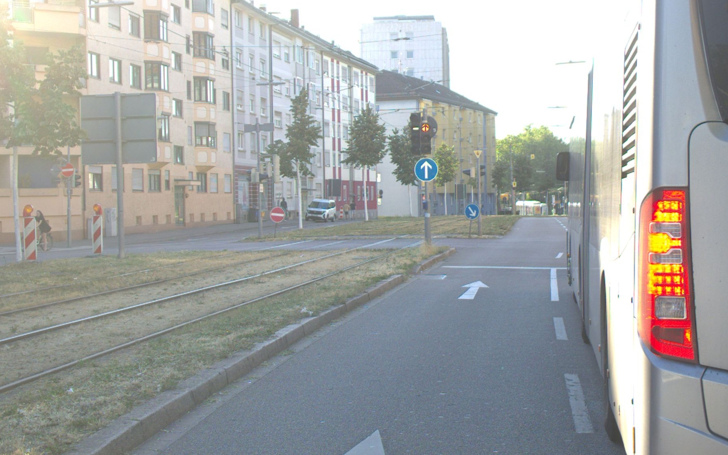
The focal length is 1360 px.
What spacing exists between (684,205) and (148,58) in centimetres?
6973

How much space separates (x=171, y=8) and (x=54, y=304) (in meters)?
56.5

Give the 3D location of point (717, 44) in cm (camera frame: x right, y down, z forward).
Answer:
(135, -69, 522)

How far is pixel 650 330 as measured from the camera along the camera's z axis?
5.38 metres

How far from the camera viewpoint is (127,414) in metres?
8.98

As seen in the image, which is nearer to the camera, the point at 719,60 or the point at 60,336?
the point at 719,60

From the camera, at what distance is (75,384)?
11.1 m

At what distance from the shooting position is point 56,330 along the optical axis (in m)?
15.9

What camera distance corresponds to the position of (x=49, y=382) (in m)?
11.2

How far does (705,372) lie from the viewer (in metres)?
5.23

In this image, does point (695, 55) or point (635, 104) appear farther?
point (635, 104)

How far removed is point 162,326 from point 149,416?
25.4ft

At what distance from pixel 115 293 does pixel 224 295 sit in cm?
252

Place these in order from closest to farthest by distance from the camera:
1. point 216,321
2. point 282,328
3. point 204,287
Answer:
point 282,328 < point 216,321 < point 204,287

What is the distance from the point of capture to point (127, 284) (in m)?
25.8

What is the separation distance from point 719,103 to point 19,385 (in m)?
7.59

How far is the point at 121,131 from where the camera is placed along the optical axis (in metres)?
35.5

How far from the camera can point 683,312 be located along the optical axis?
5.22 m

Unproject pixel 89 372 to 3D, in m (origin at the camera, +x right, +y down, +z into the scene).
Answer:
(-2.40, 1.26, 11.89)

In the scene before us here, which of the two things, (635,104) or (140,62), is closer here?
(635,104)

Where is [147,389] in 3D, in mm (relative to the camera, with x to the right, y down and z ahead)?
(-1609, 1198, 10124)

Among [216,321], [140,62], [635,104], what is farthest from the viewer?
[140,62]

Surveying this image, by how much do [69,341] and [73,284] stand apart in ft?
37.1
